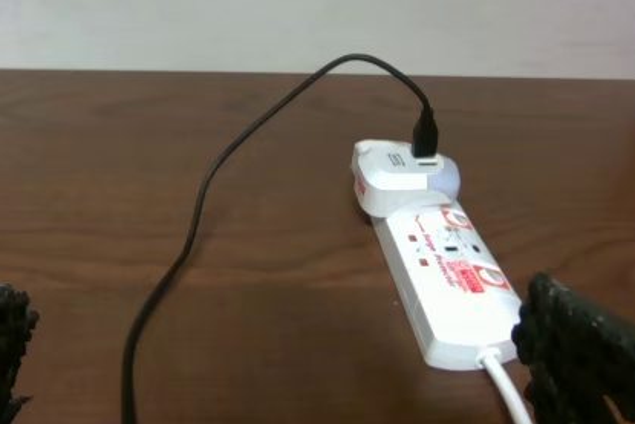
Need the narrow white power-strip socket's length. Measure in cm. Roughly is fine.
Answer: 15 cm
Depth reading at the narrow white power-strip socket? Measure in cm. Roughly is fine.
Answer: 28 cm
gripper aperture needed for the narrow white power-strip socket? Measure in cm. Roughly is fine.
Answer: 6 cm
